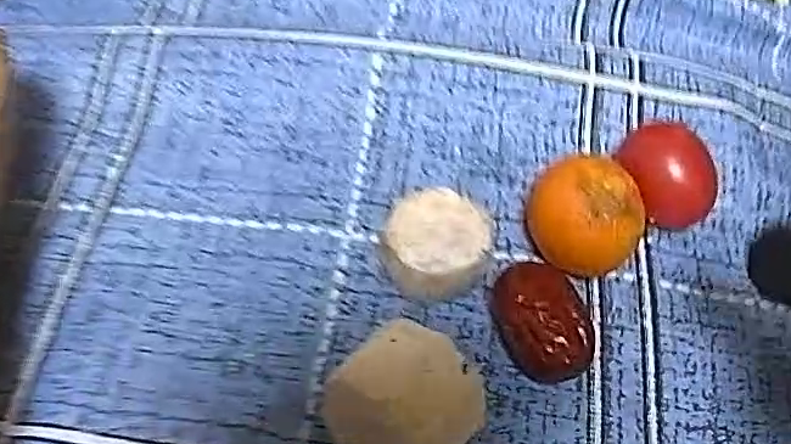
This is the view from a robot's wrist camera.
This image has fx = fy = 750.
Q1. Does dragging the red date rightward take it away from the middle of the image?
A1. yes

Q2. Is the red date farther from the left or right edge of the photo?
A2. left

